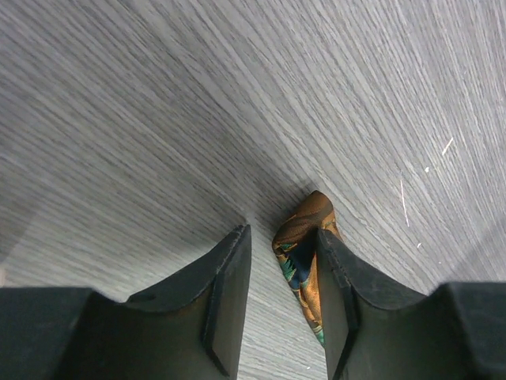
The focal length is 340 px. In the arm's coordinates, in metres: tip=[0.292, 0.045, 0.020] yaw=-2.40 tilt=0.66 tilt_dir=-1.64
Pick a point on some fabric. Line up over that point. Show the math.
Fabric: pixel (293, 245)
Going straight down, the gripper lands at: (280, 231)
Error right in the picture ≈ 0.004 m
Error up in the picture ≈ -0.005 m
Picture right, in the arm's axes = (cos(yaw), sin(yaw)) = (cos(-2.40), sin(-2.40)) = (-0.737, -0.675)
Picture up, in the arm's axes = (-sin(yaw), cos(yaw)) = (0.675, -0.737)
Move = error right * picture right + error up * picture up = 0.004 * (-0.737, -0.675) + (-0.005) * (0.675, -0.737) = (-0.006, 0.001) m
Goal = tip + move = (0.292, 0.045) + (-0.006, 0.001) = (0.286, 0.046) m
Length of the move = sqrt((-0.006)^2 + 0.001^2) = 0.006 m
Lined up to begin with (within 0.02 m)? 0.006 < 0.02, so yes
